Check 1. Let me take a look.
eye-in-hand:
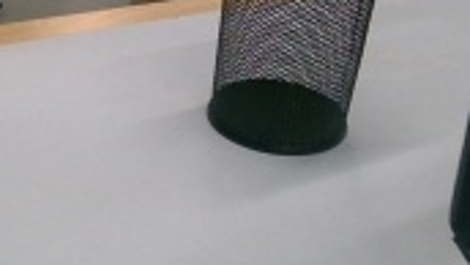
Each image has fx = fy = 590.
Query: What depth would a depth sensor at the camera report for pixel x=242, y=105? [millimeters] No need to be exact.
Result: roughly 335 mm
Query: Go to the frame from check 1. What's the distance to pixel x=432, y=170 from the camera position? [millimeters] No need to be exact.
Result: roughly 347 mm
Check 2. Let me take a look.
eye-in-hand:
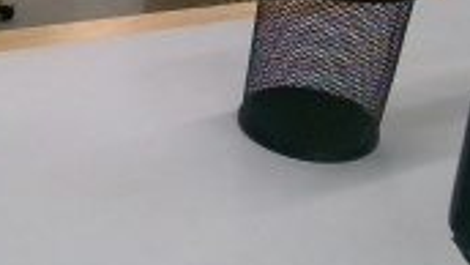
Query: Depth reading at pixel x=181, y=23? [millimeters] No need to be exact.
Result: roughly 569 mm
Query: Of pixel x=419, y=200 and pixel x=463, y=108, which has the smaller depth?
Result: pixel x=419, y=200
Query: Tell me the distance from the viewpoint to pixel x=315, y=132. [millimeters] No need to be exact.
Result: roughly 336 mm
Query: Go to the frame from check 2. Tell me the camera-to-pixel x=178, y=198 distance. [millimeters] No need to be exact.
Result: roughly 295 mm
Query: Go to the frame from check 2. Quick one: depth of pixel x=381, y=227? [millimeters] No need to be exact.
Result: roughly 299 mm
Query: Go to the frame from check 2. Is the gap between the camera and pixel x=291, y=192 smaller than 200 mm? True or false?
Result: false
